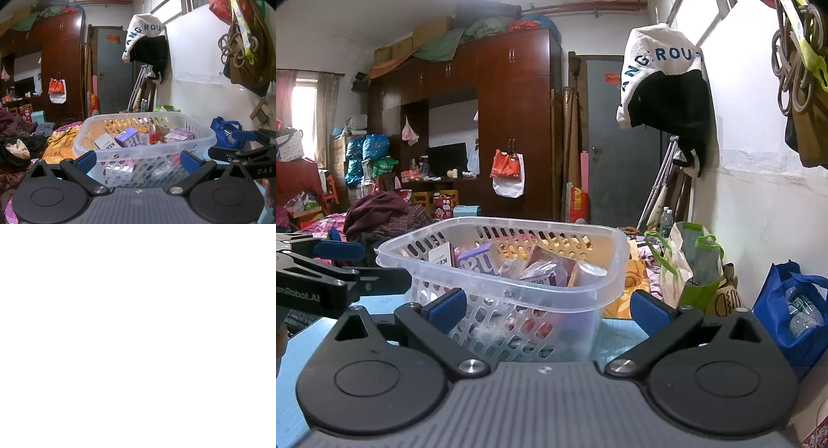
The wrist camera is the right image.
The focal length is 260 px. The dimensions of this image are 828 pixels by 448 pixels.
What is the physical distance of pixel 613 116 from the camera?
7.826ft

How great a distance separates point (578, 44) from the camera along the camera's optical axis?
239.9cm

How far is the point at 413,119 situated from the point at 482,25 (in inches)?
58.17

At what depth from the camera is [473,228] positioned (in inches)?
16.30

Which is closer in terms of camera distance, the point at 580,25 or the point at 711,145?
the point at 711,145

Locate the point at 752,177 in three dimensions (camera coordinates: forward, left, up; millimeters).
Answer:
(674, -700, 178)

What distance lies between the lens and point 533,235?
0.377 meters

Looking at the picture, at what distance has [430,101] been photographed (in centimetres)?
266.0

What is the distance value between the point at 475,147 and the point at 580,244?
2879 mm

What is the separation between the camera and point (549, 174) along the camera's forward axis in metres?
2.394

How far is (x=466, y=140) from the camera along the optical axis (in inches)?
114.92

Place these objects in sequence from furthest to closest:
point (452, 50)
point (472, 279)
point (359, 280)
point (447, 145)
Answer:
point (447, 145) → point (452, 50) → point (472, 279) → point (359, 280)

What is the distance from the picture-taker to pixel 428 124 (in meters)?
3.020

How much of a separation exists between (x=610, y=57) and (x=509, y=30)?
3.694ft

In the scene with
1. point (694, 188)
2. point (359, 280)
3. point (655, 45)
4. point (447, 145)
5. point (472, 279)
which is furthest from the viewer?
point (447, 145)

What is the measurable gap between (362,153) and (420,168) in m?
0.866

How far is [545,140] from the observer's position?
2314 millimetres

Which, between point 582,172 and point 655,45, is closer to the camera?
point 655,45

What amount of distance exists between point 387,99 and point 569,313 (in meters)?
3.657

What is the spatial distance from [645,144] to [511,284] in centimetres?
260.4

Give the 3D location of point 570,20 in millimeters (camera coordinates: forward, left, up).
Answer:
(2313, -244, 2497)

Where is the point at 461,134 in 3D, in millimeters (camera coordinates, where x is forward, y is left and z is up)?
(2918, 1102, 1190)

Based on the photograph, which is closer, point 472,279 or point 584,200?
point 472,279
